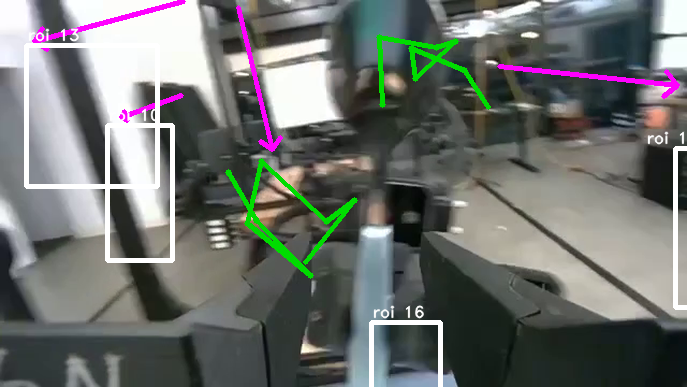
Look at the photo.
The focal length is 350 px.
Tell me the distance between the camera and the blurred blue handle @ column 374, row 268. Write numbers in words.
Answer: Five inches.
